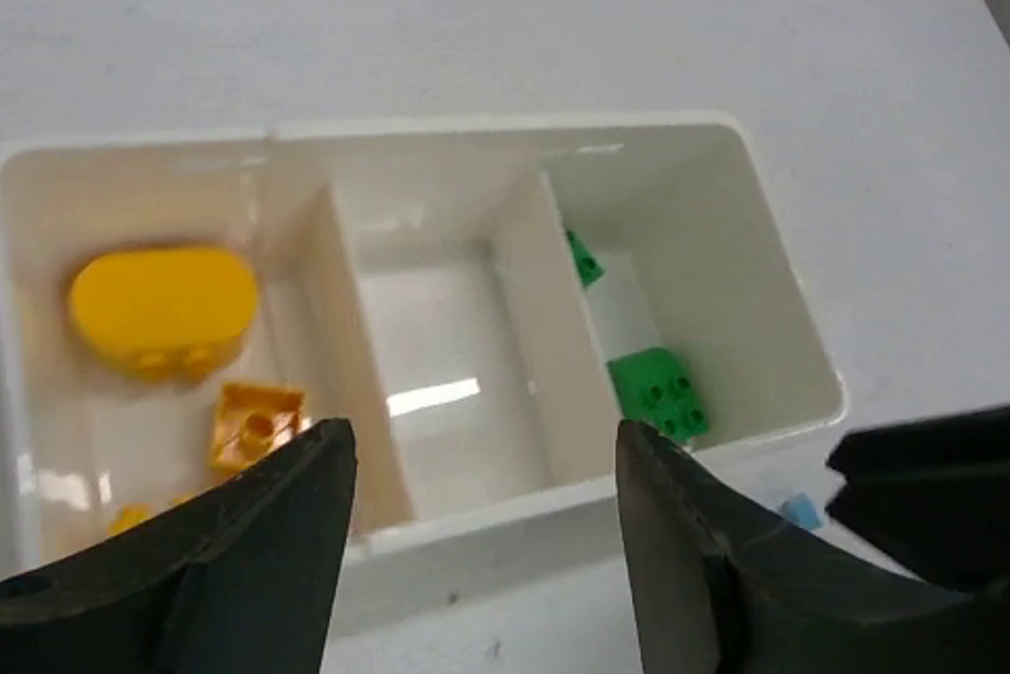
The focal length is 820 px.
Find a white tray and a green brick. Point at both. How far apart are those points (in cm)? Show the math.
White tray: pixel (428, 314), depth: about 36.4 cm
Green brick: pixel (656, 389), depth: about 37.2 cm
Difference across the image: about 10.8 cm
Depth difference = 37.2 - 36.4 = 0.8 cm
Distance = sqrt(difference across the image^2 + depth difference^2) = sqrt(10.8^2 + 0.8^2) = 10.8 cm
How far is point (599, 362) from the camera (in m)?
0.313
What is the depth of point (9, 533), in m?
0.279
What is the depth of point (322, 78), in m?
0.390
